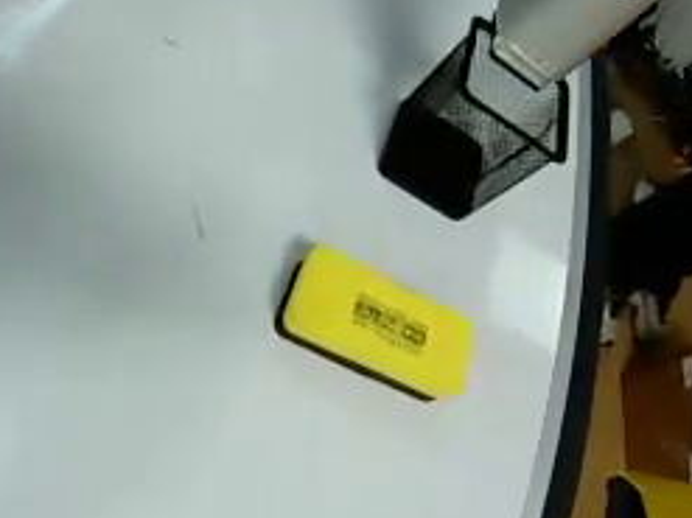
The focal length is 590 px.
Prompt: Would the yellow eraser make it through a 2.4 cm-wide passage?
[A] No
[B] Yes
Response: A

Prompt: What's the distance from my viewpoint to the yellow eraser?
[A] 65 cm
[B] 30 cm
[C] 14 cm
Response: B

